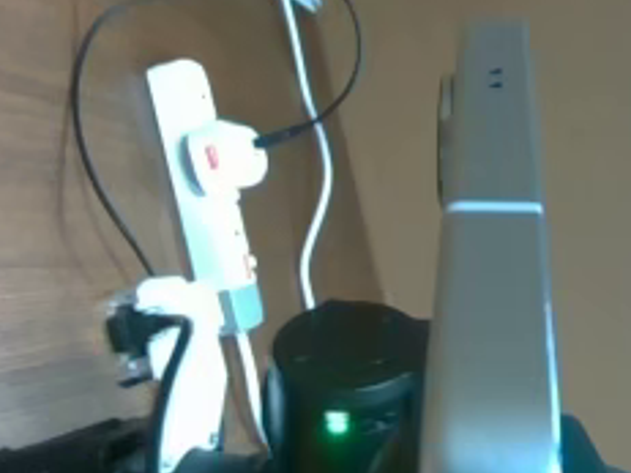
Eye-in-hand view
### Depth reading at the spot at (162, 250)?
Approximately 63.5 centimeters.

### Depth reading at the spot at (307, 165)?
Approximately 92.9 centimeters.

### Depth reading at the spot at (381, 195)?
Approximately 105.7 centimeters.

